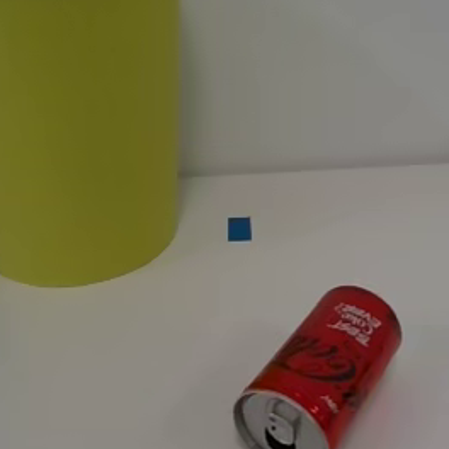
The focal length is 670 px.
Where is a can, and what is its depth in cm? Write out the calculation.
Position in the image: (305, 402)
Edge pixels: (278, 354), (361, 404)
Span in pixels = sqrt((361 - 278)^2 + (404 - 354)^2) = 97 px
Physical span ≈ 4.8 cm
Distance from the camera = focal length * physical span / span in pixels = 670 * 4.8 / 97 = 33.2 cm
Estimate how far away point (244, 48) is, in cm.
59.5
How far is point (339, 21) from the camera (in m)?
0.585
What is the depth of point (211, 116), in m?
0.626
